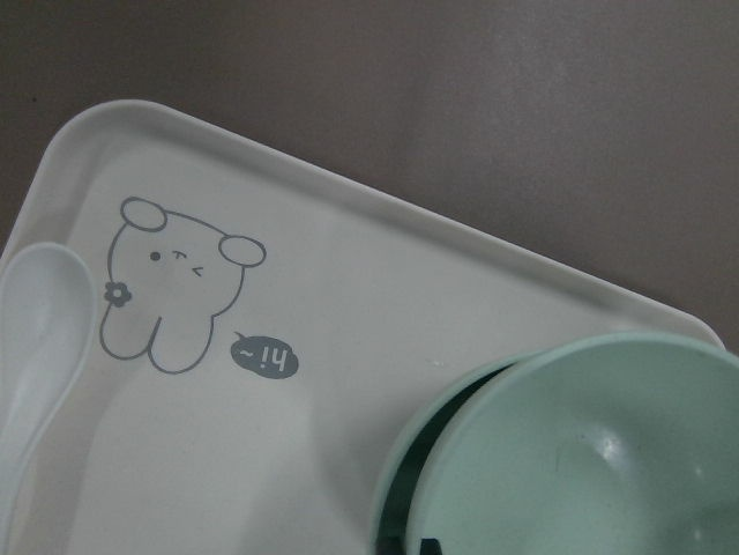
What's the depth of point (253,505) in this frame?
The depth is 8.6 in.
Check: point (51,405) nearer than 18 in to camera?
yes
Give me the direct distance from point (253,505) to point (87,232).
Just about 5.0 in.
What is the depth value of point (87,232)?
It's about 8.3 in away.
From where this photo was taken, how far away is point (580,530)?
About 7.6 in from the camera.
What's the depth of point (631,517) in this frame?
Around 7.7 in.
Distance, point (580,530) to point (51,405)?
I'd say 7.8 in.
